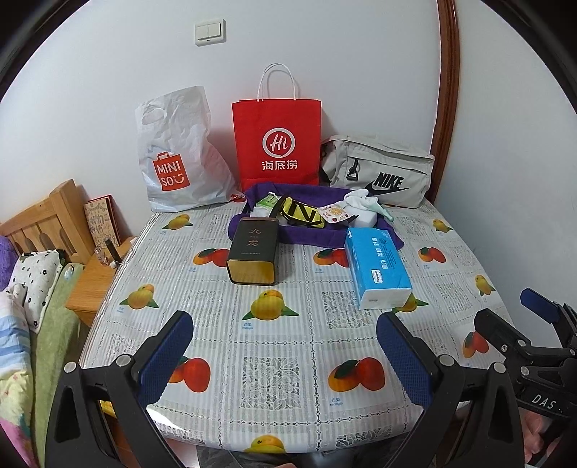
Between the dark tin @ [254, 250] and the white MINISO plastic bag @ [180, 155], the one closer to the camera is the dark tin.
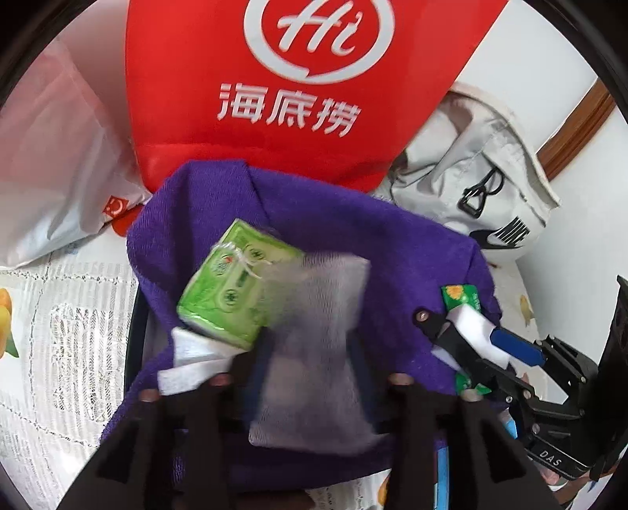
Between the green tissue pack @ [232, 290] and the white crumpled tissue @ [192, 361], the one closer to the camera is the white crumpled tissue.
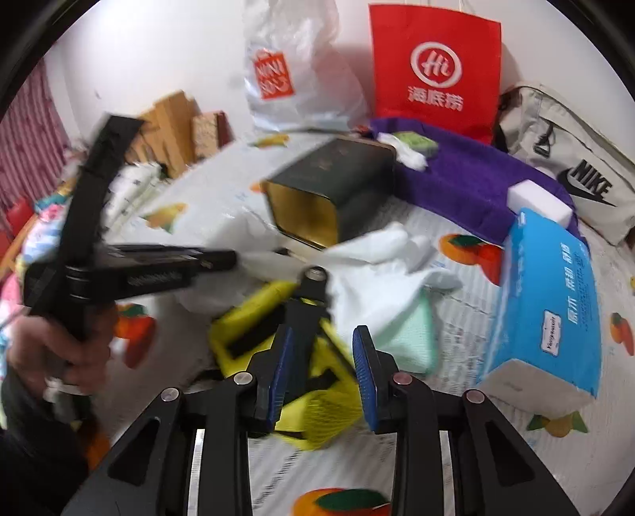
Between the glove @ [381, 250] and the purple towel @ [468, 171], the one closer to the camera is the glove.
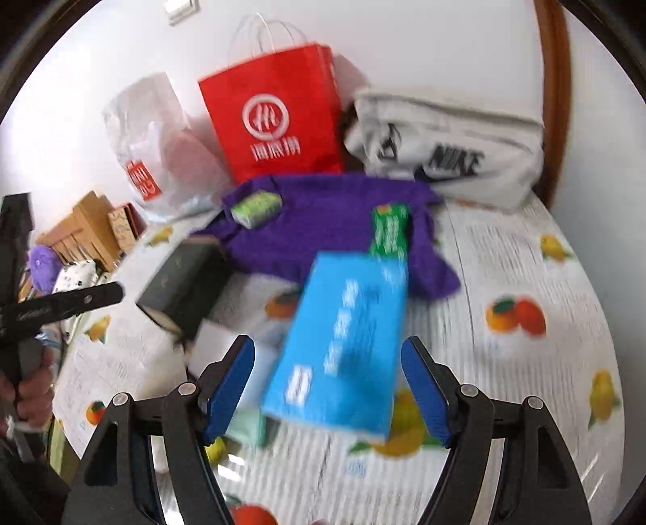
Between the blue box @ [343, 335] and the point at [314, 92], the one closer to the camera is the blue box @ [343, 335].
